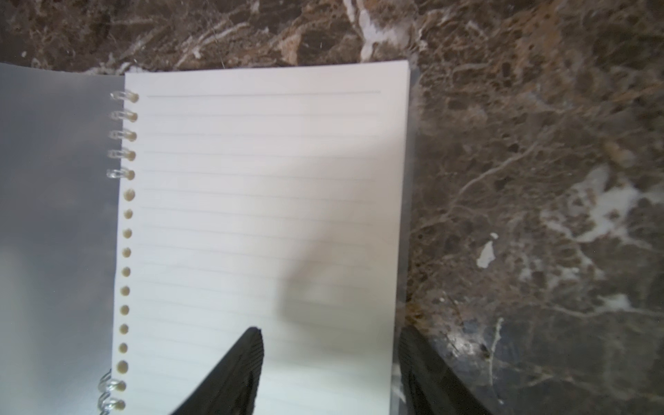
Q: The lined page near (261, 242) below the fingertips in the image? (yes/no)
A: No
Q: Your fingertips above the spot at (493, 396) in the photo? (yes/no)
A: Yes
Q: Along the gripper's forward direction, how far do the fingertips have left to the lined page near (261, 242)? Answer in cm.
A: 3.1 cm
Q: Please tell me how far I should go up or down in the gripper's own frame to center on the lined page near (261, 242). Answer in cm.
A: Up by 2.2 cm
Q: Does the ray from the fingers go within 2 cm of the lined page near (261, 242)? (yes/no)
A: No
